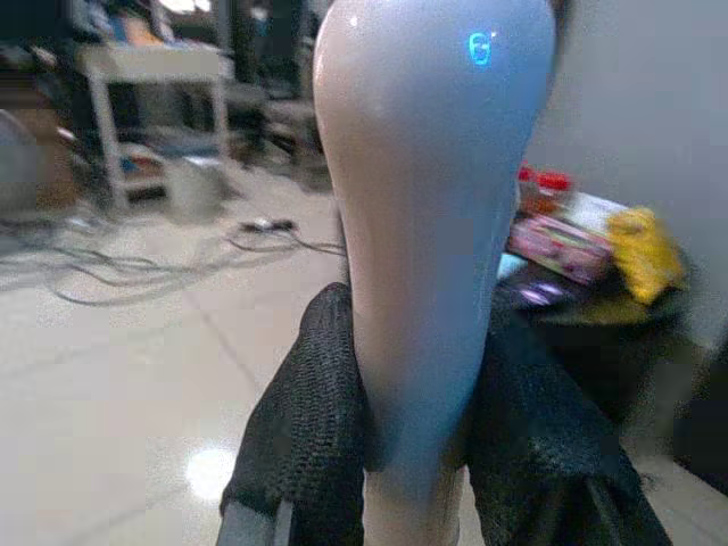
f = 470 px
**Of the spot at pixel x=552, y=207 and the spot at pixel x=440, y=337, which has the smaller depth?**
the spot at pixel x=440, y=337

**I'd like the distance from the camera to the spot at pixel x=513, y=159. In centimetres, please.**
approximately 6.3 centimetres

**Give me the depth of the spot at pixel x=334, y=342. In centimetres, please.**
approximately 6.9 centimetres

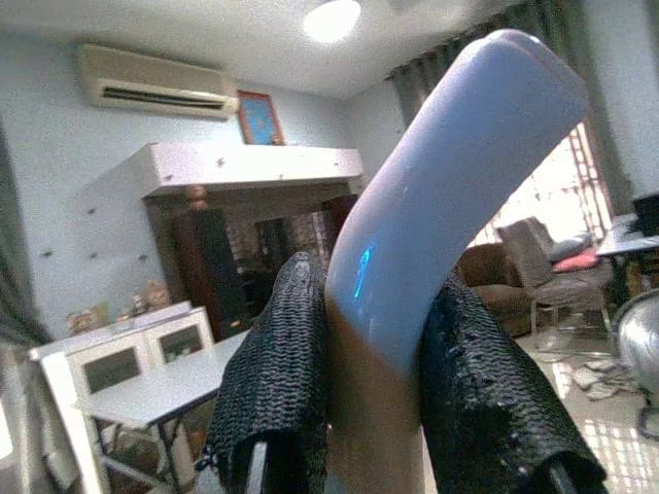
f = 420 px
**I'd like the distance from the camera to the spot at pixel x=351, y=408. In centimetres, please.**
approximately 7.9 centimetres

**Give me the depth of the spot at pixel x=391, y=410. In centimetres, please.**
approximately 7.7 centimetres

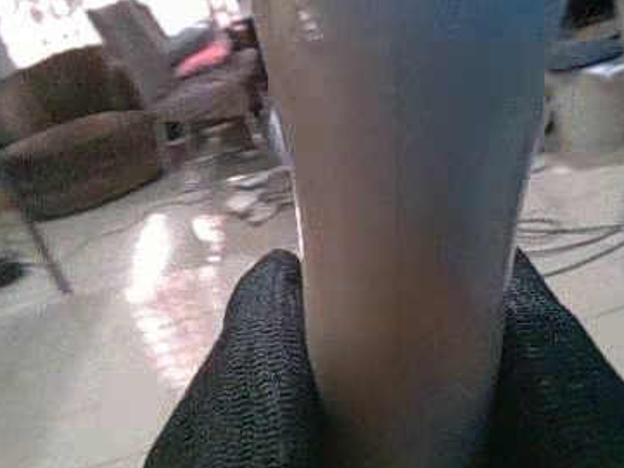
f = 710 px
**I'd like the distance from the camera to the spot at pixel x=467, y=429. In centimetres, please.**
approximately 6.8 centimetres

**Give me the depth of the spot at pixel x=227, y=375. In centimetres, please.**
approximately 6.7 centimetres

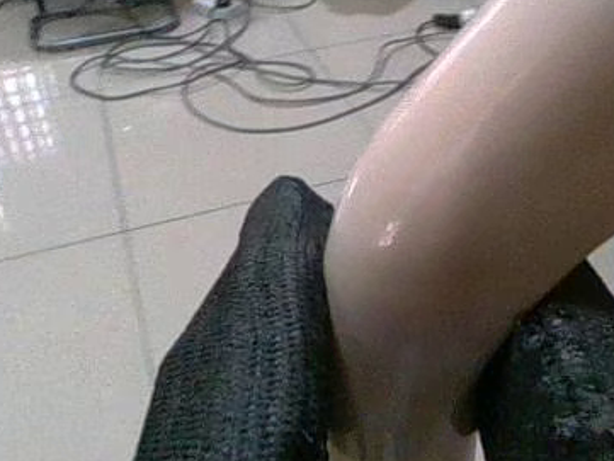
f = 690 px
**I'd like the distance from the camera to the spot at pixel x=449, y=303. In centimetres, please.**
approximately 6.6 centimetres

**Give me the depth of the spot at pixel x=591, y=237. In centimetres, please.**
approximately 6.5 centimetres

